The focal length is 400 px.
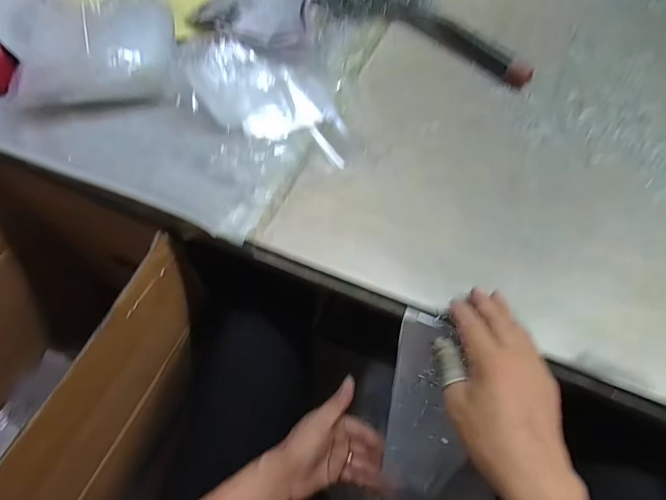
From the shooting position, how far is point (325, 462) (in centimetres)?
41.4

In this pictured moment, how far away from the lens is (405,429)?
15.30 inches

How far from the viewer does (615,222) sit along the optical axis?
42.1 cm

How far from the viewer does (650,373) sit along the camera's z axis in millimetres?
345

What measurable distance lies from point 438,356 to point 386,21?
1.739 feet

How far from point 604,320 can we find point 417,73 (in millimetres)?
382

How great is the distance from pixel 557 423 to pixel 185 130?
472 millimetres

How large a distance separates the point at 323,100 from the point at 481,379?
15.11 inches

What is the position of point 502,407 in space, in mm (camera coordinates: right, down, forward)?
(115, 107, 269)

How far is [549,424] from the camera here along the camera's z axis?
269mm

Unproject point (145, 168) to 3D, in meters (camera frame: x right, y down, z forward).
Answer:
(-0.220, -0.095, 0.463)

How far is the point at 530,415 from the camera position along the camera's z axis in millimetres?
263

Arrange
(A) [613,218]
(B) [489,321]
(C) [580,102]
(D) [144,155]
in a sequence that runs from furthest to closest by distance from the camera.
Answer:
(C) [580,102] > (D) [144,155] > (A) [613,218] > (B) [489,321]

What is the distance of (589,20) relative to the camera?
2.024ft

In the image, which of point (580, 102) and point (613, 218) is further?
point (580, 102)

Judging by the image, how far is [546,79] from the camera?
540 millimetres

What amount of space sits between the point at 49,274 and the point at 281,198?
529 mm

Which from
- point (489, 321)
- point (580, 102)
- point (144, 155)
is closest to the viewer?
point (489, 321)

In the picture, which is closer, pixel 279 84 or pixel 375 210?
pixel 375 210

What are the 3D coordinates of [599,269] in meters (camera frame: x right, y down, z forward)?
(0.268, 0.020, 0.398)

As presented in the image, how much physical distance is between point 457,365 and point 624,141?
15.09 inches

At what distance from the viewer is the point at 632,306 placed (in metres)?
0.379
